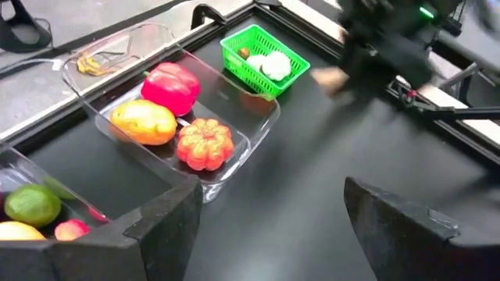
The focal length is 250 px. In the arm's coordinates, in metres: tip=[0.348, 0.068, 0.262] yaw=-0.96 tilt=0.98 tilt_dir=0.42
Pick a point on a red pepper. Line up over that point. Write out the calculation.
Red pepper: at (170, 89)
Going straight down, the gripper lands at: (204, 272)
Gap right in the image: about -0.083 m
Gap up in the image: about 0.232 m
Image right, in the arm's axes = (cos(yaw), sin(yaw)) = (cos(-0.96), sin(-0.96)) = (0.574, -0.819)
Image up, in the arm's axes = (-sin(yaw), cos(yaw)) = (0.819, 0.574)
Move = gap right * image right + gap up * image up = -0.083 * (0.574, -0.819) + 0.232 * (0.819, 0.574) = (0.142, 0.201) m
Goal = tip + move = (0.348, 0.068) + (0.142, 0.201) = (0.490, 0.269) m
Distance to move = sqrt(0.142^2 + 0.201^2) = 0.246 m
Lined up before moving (within 0.02 m)? 0.246 >= 0.02, so no
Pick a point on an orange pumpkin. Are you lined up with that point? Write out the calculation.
Orange pumpkin: at (205, 147)
Going straight down, the gripper lands at: (204, 272)
Gap right in the image: about -0.021 m
Gap up in the image: about 0.148 m
Image right, in the arm's axes = (cos(yaw), sin(yaw)) = (cos(-0.96), sin(-0.96)) = (0.574, -0.819)
Image up, in the arm's axes = (-sin(yaw), cos(yaw)) = (0.819, 0.574)
Move = gap right * image right + gap up * image up = -0.021 * (0.574, -0.819) + 0.148 * (0.819, 0.574) = (0.109, 0.102) m
Goal = tip + move = (0.348, 0.068) + (0.109, 0.102) = (0.457, 0.170) m
Distance to move = sqrt(0.109^2 + 0.102^2) = 0.149 m
Lined up (within 0.02 m)? 0.149 >= 0.02, so no
